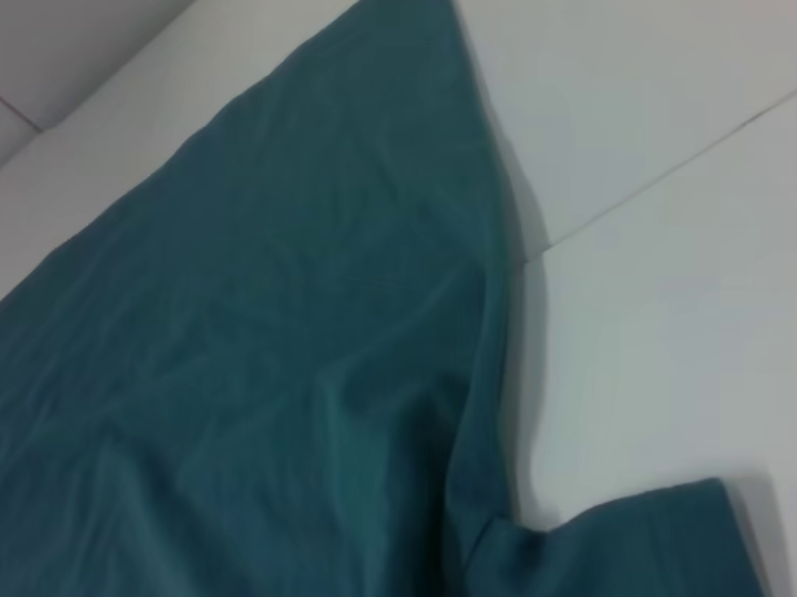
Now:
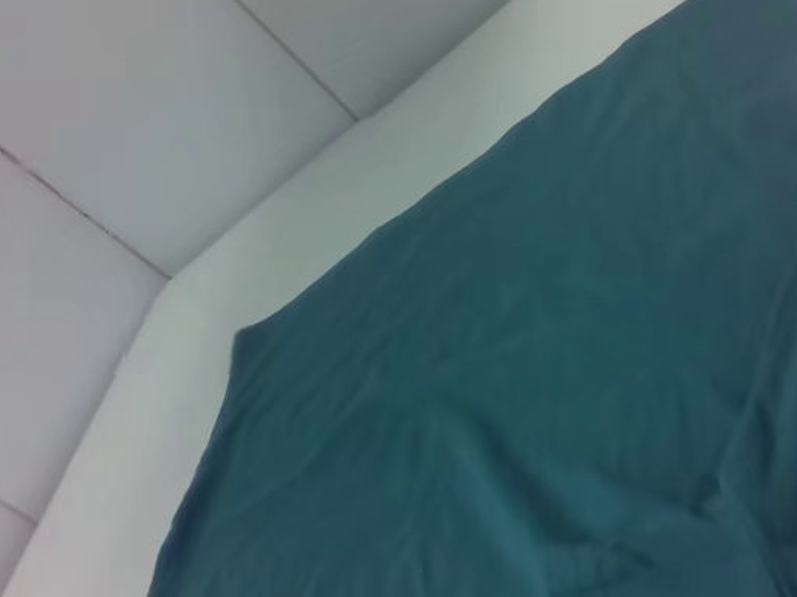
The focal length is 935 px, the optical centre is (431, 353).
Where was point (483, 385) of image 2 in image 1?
[154, 420]
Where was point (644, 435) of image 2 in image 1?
[301, 463]
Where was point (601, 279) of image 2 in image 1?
[267, 300]
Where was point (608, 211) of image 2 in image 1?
[275, 229]
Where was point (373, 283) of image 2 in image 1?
[49, 311]
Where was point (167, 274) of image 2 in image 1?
out of view
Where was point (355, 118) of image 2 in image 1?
[37, 129]
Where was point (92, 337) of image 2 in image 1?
out of view
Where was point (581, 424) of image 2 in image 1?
[245, 456]
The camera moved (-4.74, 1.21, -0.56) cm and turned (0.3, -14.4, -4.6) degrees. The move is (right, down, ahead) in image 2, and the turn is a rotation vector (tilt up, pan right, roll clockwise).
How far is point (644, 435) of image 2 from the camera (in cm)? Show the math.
Same point in image 1: (301, 463)
Lens distortion: small
With the camera's turn undone = (301, 463) rotated by (-0.3, 14.4, 4.6) degrees = (528, 466)
Parallax in x = 528 - 644 = -116 px
Pixels from centre = 528 - 431 = 97 px
Depth = (focal length * move right - pixels from centre * move ahead) / parallax = (935 * (-4.74) - 97 * (-0.56)) / (-116) = (-4431.9 - (-54.32)) / (-116) = -4377.58 / (-116) = 37.7 cm
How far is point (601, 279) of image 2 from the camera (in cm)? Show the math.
Same point in image 1: (267, 300)
Lens distortion: small
With the camera's turn undone = (267, 300) rotated by (-0.3, 14.4, 4.6) degrees = (508, 302)
Parallax in x = 508 - 601 = -93 px
Pixels from centre = 508 - 431 = 77 px
Depth = (focal length * move right - pixels from centre * move ahead) / parallax = (935 * (-4.74) - 77 * (-0.56)) / (-93) = (-4431.9 - (-43.12)) / (-93) = -4388.78 / (-93) = 47.2 cm
